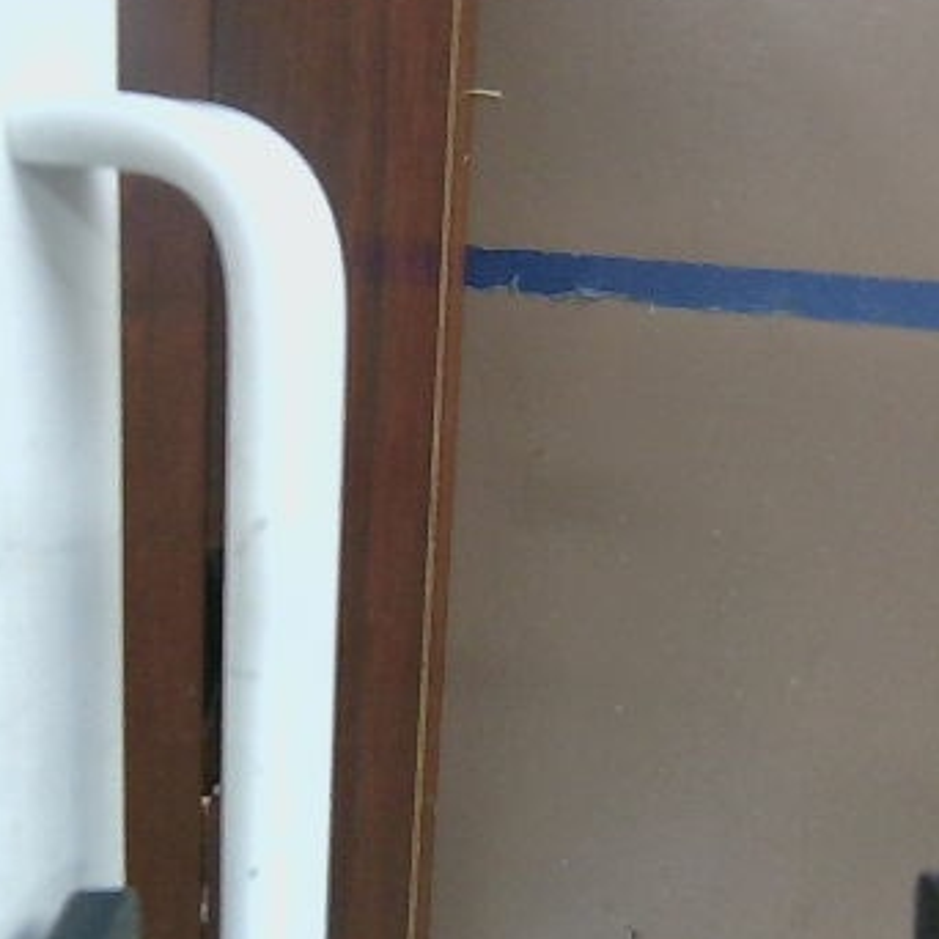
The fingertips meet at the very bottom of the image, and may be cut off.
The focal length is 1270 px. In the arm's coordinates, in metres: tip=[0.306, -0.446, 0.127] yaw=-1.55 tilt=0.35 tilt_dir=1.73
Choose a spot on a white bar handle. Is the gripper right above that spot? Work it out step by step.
White bar handle: at (28, 119)
Spot straight below the gripper: (676, 628)
Error right in the image ≈ -0.038 m
Error up in the image ≈ 0.096 m
Image right, in the arm's axes = (cos(yaw), sin(yaw)) = (cos(-1.55), sin(-1.55)) = (0.021, -1.000)
Image up, in the arm's axes = (-sin(yaw), cos(yaw)) = (1.000, 0.021)
Move = error right × image right + error up × image up = -0.038 × (0.021, -1.000) + 0.096 × (1.000, 0.021) = (0.095, 0.040) m
New position = tip + move = (0.306, -0.446) + (0.095, 0.040) = (0.401, -0.406) m
Length of the move = √(0.095² + 0.040²) = 0.103 m
Lined up (within 0.02 m)? 0.103 ≥ 0.02, so no
